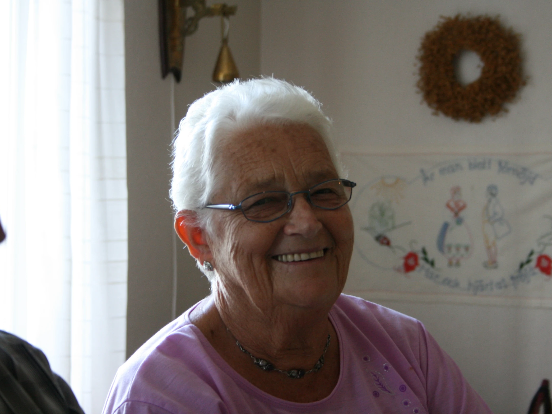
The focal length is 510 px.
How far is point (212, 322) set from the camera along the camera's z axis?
3.66 feet

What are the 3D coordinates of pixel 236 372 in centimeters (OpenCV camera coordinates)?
(-8, 33, 102)

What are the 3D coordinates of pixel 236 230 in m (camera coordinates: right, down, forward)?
(-0.08, 0.05, 1.03)

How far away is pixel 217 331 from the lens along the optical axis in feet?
3.62

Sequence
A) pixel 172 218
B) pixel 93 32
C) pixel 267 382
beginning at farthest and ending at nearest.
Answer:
pixel 172 218
pixel 93 32
pixel 267 382

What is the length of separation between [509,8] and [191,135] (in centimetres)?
255

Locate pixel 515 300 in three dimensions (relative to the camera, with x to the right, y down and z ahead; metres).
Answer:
(1.39, 0.54, 2.94)

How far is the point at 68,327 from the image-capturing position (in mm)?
1457

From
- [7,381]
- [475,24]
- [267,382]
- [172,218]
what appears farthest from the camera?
[475,24]

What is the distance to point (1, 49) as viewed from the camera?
129 cm

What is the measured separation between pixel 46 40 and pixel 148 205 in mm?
784

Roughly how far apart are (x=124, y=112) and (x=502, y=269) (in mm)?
2320

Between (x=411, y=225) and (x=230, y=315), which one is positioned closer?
(x=230, y=315)

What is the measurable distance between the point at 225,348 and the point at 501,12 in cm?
272

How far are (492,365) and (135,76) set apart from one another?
252 cm

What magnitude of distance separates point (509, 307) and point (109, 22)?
2.59 m

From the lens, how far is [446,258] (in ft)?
10.0

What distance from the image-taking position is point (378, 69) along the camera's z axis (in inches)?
125

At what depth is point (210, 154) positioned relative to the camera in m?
1.07

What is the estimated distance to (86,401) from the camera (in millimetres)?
1551

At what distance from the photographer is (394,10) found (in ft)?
10.3

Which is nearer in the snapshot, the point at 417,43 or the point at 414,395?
the point at 414,395

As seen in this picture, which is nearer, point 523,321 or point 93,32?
point 93,32
